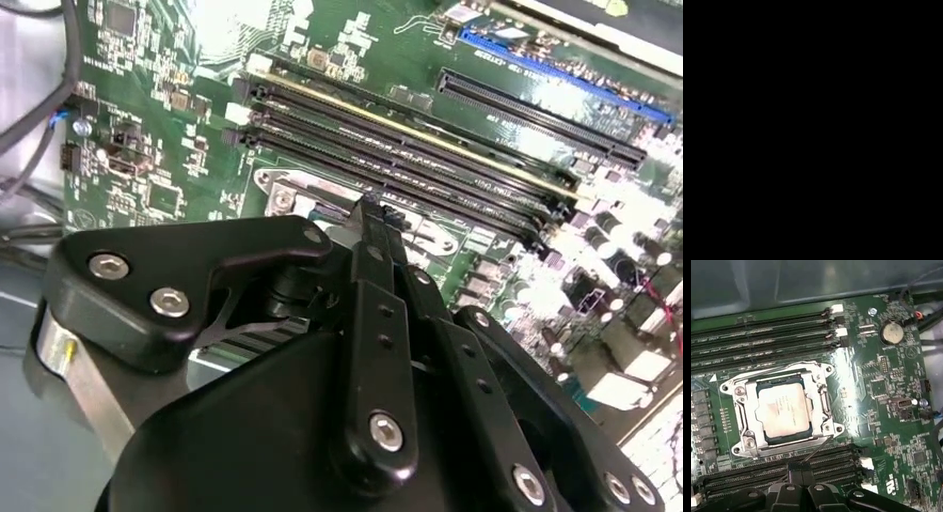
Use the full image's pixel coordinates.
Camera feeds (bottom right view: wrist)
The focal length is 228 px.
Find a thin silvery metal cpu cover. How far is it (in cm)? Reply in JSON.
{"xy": [742, 408], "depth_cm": 19.6}
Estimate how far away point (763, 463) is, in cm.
20.0
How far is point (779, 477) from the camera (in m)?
0.199
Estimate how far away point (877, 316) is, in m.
0.215
